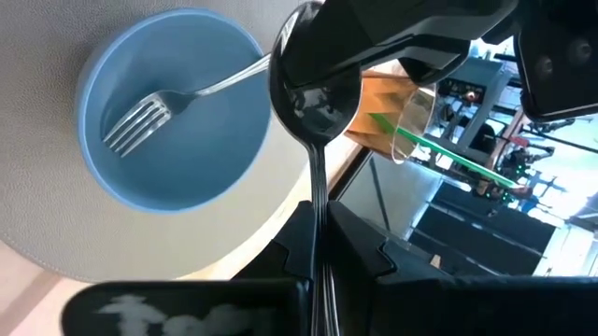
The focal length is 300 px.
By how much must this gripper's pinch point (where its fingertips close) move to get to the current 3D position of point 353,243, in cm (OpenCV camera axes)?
(0.3, 0.0, -3.5)

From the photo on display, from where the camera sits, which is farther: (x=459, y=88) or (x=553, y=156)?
(x=553, y=156)

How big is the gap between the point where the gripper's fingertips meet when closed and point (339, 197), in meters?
0.485

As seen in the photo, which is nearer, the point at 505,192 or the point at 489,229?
the point at 505,192

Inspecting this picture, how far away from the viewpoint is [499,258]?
372.5 centimetres

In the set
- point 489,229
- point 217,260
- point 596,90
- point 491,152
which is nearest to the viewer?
point 596,90

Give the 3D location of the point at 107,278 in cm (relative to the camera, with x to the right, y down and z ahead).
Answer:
(-18.7, 11.0, 29.8)

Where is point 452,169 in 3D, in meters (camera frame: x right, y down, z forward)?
(1.840, 0.024, 3.580)

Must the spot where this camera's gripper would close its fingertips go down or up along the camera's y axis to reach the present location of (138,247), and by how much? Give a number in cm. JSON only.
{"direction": "down", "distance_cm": 6.4}

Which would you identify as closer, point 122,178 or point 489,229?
point 122,178

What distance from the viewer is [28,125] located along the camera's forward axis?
20.6cm

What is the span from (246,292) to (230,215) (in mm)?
376

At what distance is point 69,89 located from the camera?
8.46 inches

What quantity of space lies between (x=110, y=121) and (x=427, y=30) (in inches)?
8.88

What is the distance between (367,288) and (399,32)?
0.301 ft

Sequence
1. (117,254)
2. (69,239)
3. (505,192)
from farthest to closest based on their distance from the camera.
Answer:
(505,192) > (117,254) > (69,239)

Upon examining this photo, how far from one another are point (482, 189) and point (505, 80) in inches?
46.57

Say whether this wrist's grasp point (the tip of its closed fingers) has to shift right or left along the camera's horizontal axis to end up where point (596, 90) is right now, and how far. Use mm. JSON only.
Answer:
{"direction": "right", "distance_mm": 104}

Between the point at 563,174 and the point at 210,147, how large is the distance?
4.545 m

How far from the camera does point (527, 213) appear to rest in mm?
3755

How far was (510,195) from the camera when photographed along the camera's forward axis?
3.622 m

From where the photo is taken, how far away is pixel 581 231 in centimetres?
355.7

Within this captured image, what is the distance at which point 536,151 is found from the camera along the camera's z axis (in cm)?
342.8

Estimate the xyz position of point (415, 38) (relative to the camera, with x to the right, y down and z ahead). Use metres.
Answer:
(0.052, -0.056, 0.132)

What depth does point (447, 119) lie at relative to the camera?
3.601 meters

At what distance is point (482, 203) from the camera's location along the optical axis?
13.202ft

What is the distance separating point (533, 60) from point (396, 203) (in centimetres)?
405.4
